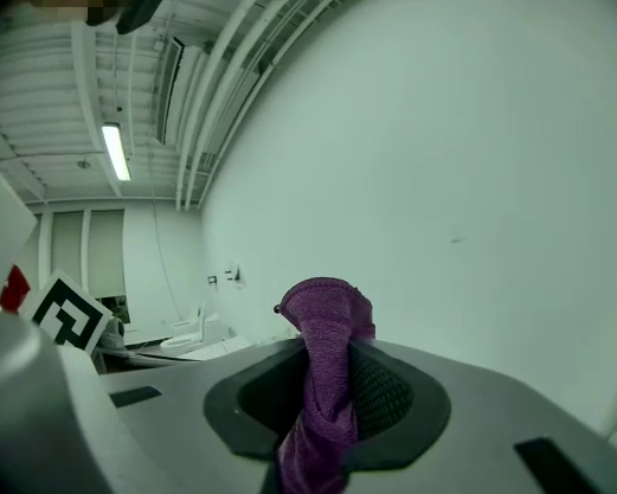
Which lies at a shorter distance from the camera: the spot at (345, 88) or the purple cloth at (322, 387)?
The purple cloth at (322, 387), it seems.
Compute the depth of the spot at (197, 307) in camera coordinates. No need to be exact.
Roughly 318 cm from the viewpoint.
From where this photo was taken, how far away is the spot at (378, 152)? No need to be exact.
I'd say 57 cm.
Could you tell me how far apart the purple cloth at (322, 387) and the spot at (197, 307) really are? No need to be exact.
396 cm
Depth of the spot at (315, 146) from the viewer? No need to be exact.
Approximately 82 cm.
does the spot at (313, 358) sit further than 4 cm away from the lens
Yep
